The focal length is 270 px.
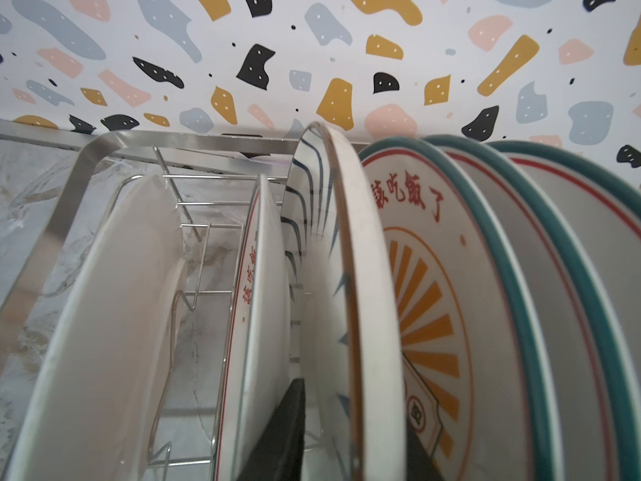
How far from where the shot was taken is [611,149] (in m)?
0.265

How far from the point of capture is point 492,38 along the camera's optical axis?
0.672ft

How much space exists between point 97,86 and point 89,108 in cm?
3.9

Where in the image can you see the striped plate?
(347, 249)

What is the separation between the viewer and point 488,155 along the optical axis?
0.087m

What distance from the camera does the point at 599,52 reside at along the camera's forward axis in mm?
199

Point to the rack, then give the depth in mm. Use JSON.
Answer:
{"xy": [81, 166], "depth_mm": 180}

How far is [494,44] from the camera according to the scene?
20.9 cm

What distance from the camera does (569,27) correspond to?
19.0 centimetres

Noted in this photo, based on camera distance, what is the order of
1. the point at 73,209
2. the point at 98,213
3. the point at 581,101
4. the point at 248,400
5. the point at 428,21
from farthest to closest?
the point at 98,213 → the point at 581,101 → the point at 428,21 → the point at 73,209 → the point at 248,400

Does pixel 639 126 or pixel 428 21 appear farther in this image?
pixel 639 126

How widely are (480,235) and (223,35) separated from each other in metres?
0.269

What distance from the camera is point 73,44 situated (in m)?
0.267

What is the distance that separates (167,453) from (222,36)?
1.034 feet

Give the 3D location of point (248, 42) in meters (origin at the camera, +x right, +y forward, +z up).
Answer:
(-0.062, 0.241, 0.163)

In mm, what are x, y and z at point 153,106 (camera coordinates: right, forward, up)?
(-186, 315, 141)

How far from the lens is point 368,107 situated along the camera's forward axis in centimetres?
27.4

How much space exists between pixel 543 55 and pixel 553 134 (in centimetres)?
9.0
